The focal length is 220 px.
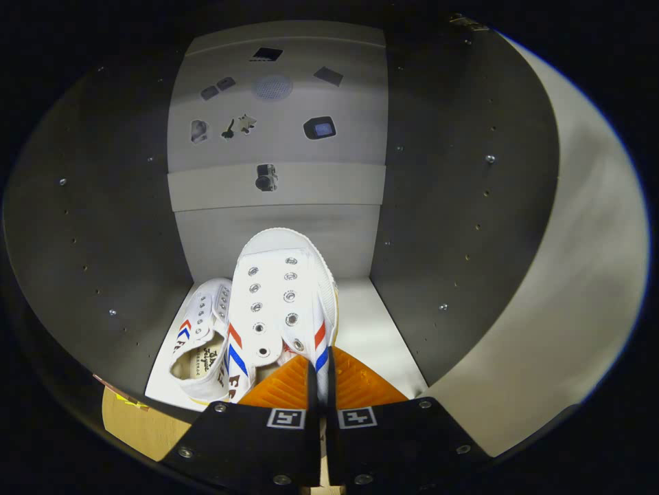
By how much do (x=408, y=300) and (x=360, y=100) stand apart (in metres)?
0.322

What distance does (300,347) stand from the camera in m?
0.123

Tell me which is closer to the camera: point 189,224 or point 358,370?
point 358,370

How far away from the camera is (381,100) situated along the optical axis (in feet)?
0.840

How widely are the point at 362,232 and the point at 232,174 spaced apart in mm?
223

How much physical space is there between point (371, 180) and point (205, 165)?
0.795 feet

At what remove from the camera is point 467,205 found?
0.155 metres

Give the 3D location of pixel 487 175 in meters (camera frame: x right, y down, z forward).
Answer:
(0.115, -0.061, 0.127)

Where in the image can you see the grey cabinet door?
[571, 274]

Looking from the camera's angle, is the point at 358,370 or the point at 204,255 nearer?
the point at 358,370

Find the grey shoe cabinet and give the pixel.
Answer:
(84,240)

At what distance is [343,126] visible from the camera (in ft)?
0.892

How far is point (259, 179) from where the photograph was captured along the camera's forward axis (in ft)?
0.958

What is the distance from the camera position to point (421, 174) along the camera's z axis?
217 mm

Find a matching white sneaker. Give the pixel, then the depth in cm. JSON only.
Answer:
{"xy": [200, 343], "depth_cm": 19.8}

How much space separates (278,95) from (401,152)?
0.624ft

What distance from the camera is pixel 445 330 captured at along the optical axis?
0.596ft

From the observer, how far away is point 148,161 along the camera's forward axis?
20.3 cm

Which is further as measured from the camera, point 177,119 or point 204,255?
point 204,255

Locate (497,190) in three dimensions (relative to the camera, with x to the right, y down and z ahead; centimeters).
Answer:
(11.6, -4.6, 12.0)
